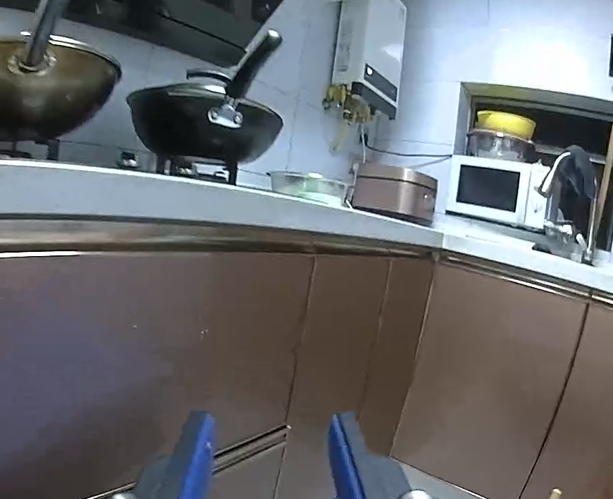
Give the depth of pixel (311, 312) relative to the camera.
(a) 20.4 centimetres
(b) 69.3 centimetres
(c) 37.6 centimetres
b
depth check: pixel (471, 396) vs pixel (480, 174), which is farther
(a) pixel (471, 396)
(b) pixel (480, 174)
b
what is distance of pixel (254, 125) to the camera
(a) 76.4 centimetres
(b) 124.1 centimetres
a
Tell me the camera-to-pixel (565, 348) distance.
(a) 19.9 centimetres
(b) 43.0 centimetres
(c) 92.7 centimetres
c
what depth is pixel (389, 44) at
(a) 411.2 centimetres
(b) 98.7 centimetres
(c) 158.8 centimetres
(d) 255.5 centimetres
c
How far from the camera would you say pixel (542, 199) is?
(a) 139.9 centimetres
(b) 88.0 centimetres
a
